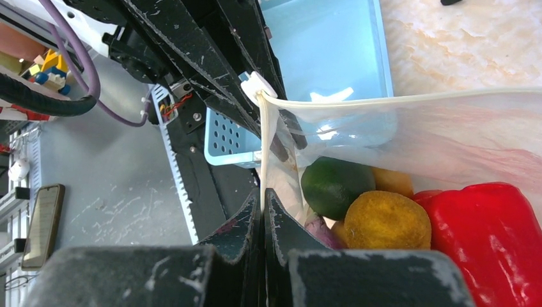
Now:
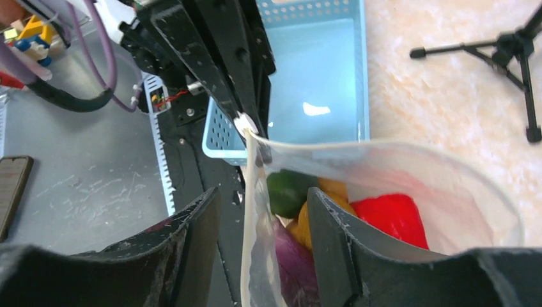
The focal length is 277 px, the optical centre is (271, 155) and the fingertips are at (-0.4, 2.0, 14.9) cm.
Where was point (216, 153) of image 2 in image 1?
[223, 159]
